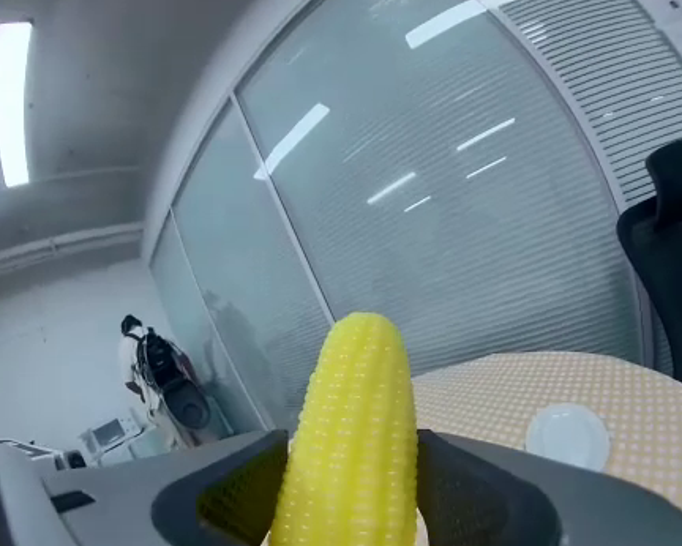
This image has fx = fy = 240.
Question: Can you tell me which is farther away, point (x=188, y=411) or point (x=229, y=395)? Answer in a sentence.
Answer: I think point (x=229, y=395).

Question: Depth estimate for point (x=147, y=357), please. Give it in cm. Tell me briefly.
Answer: About 145.7 cm.

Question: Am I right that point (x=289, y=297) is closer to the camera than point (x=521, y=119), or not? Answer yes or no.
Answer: No

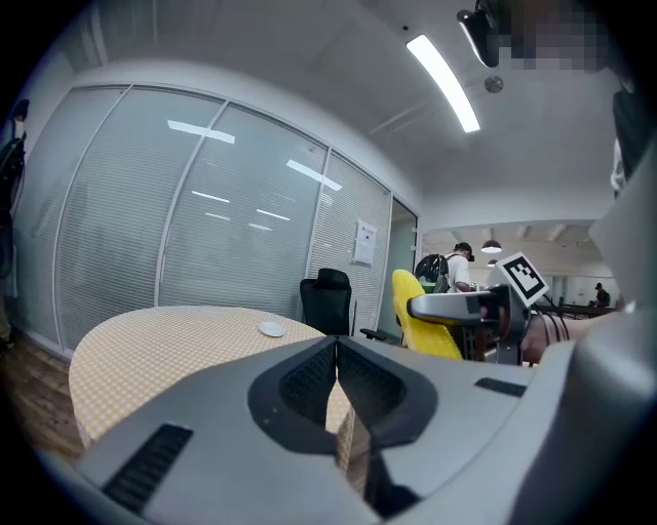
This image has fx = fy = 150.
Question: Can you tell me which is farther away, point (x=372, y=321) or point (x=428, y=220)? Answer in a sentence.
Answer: I think point (x=428, y=220).

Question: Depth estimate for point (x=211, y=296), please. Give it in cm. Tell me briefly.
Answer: About 90.0 cm.

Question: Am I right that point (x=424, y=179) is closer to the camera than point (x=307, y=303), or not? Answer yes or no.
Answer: No

